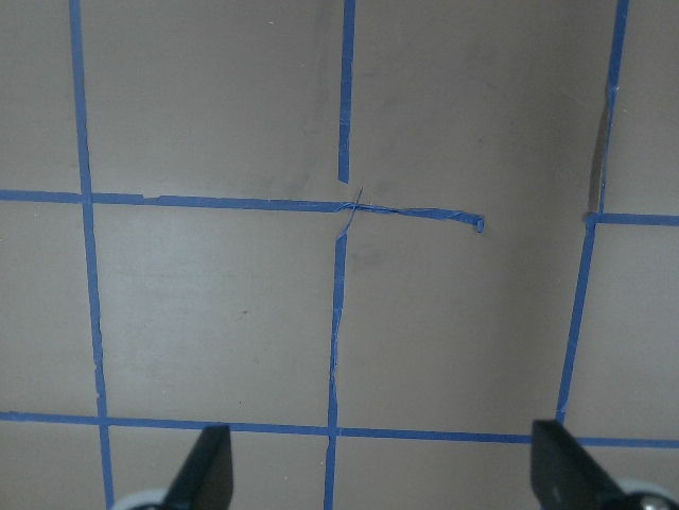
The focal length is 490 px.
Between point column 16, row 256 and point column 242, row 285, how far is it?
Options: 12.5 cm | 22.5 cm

22.5 cm

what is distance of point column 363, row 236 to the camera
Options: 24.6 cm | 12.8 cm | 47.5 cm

47.5 cm

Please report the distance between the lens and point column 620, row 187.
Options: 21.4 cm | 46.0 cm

46.0 cm

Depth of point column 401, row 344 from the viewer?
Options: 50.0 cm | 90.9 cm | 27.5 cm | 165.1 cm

50.0 cm

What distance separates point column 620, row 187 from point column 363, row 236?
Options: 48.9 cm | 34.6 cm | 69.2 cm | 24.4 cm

24.4 cm

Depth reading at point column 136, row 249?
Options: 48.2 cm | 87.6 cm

48.2 cm

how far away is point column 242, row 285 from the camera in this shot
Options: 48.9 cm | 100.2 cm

48.9 cm

